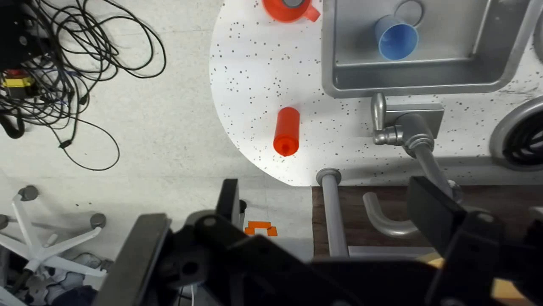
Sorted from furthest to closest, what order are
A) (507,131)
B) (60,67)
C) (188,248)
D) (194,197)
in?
1. (194,197)
2. (60,67)
3. (507,131)
4. (188,248)

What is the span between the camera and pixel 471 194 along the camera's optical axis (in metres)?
0.508

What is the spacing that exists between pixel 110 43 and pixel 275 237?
1.048 meters

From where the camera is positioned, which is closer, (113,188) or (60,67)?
(60,67)

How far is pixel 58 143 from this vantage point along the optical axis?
126.5cm

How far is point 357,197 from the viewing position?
0.530 metres

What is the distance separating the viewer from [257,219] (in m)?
1.430

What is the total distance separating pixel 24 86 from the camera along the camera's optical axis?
1.056m

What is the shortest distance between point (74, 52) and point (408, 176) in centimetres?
108.7

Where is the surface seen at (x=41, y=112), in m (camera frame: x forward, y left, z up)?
(1.178, 0.865, 0.151)

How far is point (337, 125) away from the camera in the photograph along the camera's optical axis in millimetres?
482

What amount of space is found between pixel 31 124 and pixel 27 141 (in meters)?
0.103

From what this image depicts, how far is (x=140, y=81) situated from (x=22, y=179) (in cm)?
83.9

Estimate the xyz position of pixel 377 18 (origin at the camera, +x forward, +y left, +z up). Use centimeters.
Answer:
(45.1, -15.4, 19.5)

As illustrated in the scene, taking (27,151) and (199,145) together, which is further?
(27,151)

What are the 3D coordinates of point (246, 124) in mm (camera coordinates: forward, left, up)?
(496, 39, 45)

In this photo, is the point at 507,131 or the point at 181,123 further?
the point at 181,123

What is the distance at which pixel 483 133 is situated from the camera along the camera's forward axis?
1.530ft

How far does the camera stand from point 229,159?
124.1 centimetres

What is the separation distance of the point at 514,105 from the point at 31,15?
1.258 m

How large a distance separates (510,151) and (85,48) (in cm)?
116.6

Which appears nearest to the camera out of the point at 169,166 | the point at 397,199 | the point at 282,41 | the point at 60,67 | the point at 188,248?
the point at 188,248

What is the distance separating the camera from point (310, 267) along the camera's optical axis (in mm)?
83
